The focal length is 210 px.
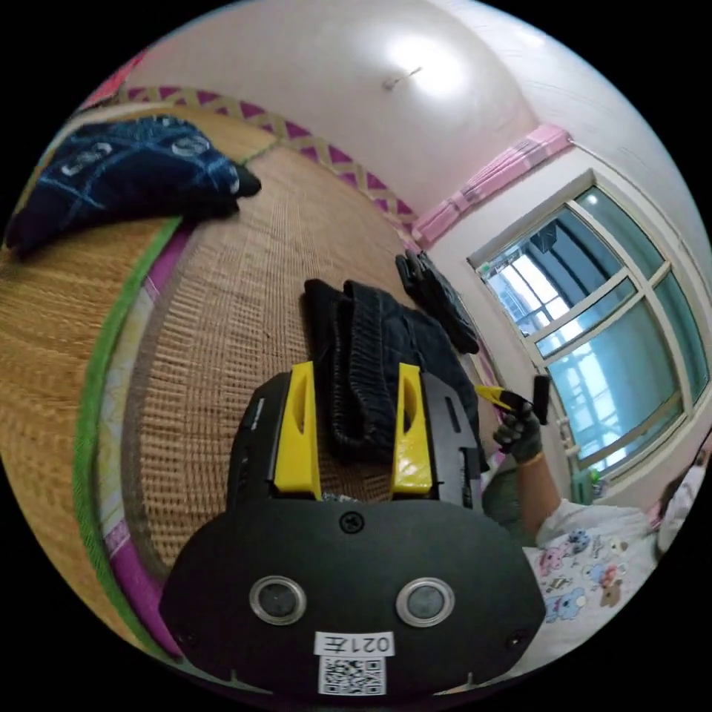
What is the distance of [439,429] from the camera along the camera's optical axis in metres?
0.080

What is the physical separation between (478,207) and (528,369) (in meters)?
1.442

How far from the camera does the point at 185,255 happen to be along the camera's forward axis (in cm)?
16.4

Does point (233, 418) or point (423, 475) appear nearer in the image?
point (423, 475)

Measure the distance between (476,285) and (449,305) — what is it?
3.720ft

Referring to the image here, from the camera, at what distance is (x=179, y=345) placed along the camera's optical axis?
0.133 m

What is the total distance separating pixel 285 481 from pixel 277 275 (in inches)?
10.55

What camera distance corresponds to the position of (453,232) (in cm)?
155.2

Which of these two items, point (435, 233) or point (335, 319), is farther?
point (435, 233)

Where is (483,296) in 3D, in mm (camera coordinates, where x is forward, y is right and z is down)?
(1376, 924, -509)

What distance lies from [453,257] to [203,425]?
1.940m

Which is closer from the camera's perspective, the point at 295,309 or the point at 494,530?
the point at 494,530

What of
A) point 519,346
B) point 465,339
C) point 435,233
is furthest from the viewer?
point 435,233

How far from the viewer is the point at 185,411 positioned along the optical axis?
118mm

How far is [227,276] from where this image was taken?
198mm

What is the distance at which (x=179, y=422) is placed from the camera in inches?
4.37

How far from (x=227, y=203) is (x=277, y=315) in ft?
0.643

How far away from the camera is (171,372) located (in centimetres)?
12.0

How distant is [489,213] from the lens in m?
1.309

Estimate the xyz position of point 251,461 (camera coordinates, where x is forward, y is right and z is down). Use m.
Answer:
(0.066, -0.040, 0.036)

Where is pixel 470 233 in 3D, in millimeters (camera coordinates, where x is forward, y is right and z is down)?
(1439, 937, -1104)

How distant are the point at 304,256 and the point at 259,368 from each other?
23.5 centimetres

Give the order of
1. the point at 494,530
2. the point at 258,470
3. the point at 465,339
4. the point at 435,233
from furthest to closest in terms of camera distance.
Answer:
the point at 435,233 → the point at 465,339 → the point at 258,470 → the point at 494,530
